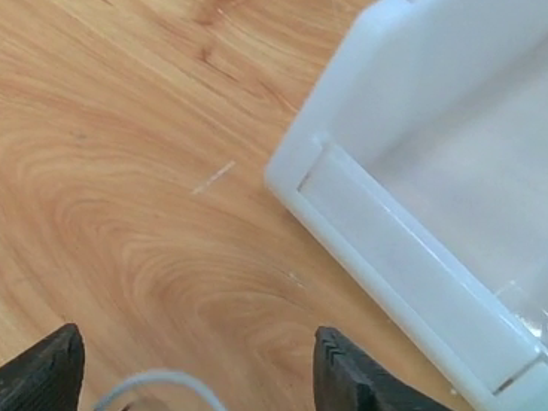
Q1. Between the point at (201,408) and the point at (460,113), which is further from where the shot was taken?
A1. The point at (460,113).

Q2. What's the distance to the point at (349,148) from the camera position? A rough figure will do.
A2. Roughly 236 mm.

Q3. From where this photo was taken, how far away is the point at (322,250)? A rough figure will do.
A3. Roughly 247 mm.

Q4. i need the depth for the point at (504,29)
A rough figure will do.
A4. Roughly 254 mm.

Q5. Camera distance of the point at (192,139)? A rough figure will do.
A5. Roughly 274 mm.

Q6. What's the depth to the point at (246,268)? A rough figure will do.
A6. Roughly 244 mm.

